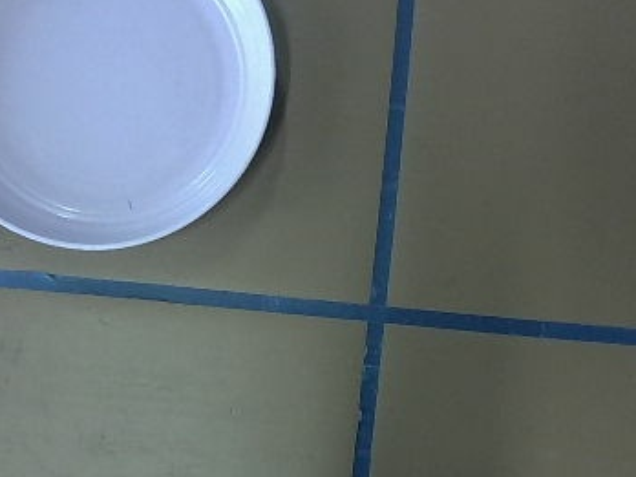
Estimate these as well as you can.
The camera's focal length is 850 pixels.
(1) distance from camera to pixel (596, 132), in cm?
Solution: Approximately 50 centimeters
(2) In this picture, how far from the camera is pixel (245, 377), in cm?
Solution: Approximately 48 centimeters
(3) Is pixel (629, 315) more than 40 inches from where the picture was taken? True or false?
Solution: False
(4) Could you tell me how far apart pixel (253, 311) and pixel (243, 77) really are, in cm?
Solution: Approximately 13 centimeters
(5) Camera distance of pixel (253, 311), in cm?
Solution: Approximately 49 centimeters
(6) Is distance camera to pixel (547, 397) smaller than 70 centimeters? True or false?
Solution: True
